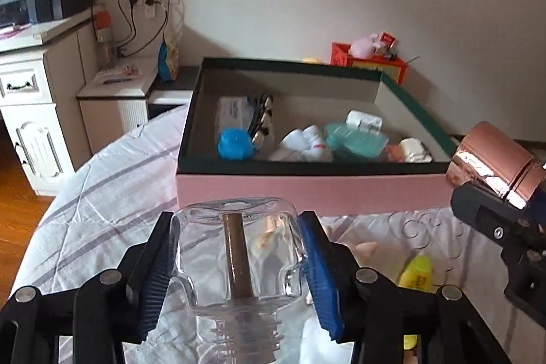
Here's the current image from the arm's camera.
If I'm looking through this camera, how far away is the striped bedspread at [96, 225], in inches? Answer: It's about 9.0 in away.
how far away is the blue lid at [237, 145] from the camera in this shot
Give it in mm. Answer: Depth: 205 mm.
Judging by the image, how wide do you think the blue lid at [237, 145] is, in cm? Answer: Close to 2.6 cm.
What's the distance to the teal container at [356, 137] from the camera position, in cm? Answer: 29.6 cm, roughly.
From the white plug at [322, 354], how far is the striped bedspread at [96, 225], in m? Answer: It comes to 0.198 m.
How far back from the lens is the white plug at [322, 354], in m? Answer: Depth: 0.122 m.
